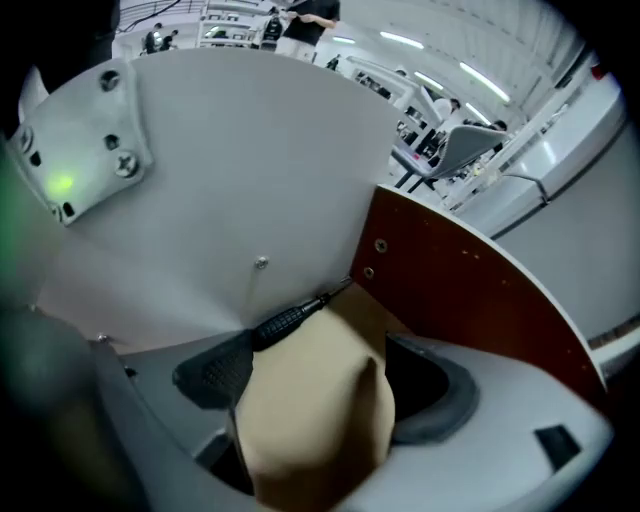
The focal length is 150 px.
In this image, the depth of the point at (414, 153) is roughly 25.0 in.
Along the camera's viewing axis, the point at (405, 150) is 25.0 in out.
From the lens, the point at (450, 170) is about 17.7 in away.
